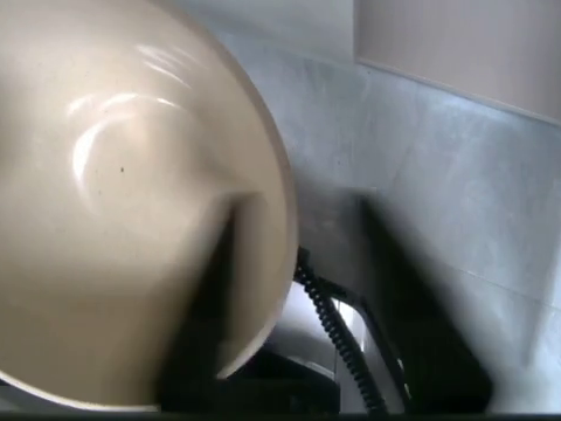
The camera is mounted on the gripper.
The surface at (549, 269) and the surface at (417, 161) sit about 10.5 inches from each other.
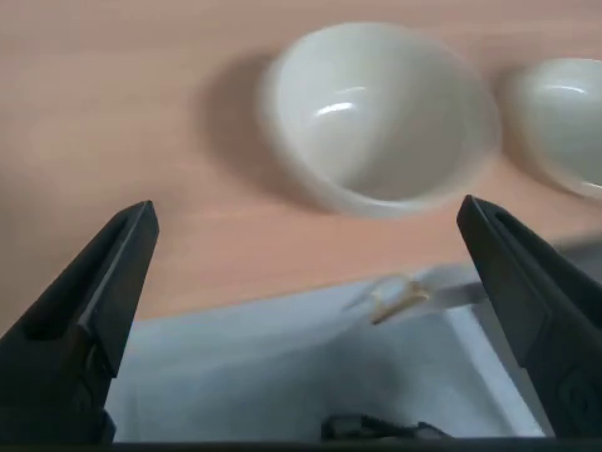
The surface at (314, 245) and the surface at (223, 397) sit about 30.7 inches from each other.
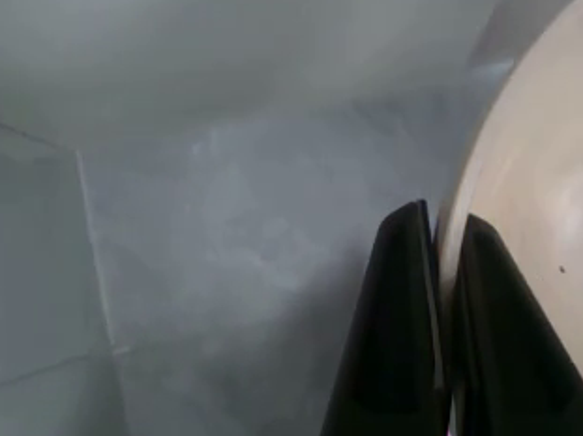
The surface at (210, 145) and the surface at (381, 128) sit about 7.6 inches from each other.
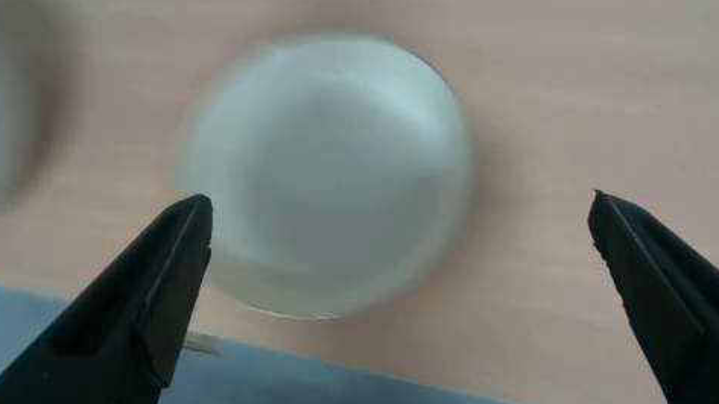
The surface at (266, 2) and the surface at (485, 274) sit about 8.5 inches from each other.
